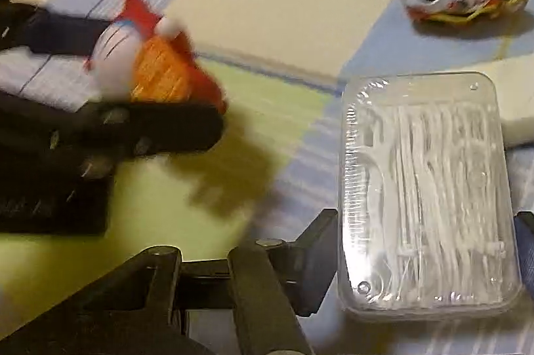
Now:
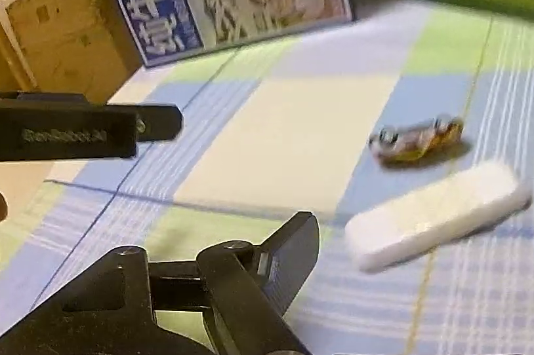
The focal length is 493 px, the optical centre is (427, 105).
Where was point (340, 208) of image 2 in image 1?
[347, 74]
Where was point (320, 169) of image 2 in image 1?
[331, 16]
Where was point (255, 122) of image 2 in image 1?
out of view
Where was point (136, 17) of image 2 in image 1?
out of view
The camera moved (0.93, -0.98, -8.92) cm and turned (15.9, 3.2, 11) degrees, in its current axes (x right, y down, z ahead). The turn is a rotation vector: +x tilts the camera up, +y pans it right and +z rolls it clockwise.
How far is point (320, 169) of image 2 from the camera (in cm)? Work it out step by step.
Match in image 1: (331, 16)
Lens distortion: small
Corrected for the turn = (331, 16) rotated by (-15.9, -3.2, -11) degrees = (301, 176)
Shift in x = 301 - 320 = -19 px
Pixels from centre = 301 - 427 = -126 px
Depth = (focal length * move right - pixels from centre * move ahead) / shift = (493 * 0.93 - (-126) * (-8.92)) / (-19) = (458.49 - 1123.92) / (-19) = -665.43 / (-19) = 35.0 cm
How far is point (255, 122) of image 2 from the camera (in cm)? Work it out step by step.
Match in image 1: out of view, so can't triangulate
Estimated depth ~ 41.9 cm
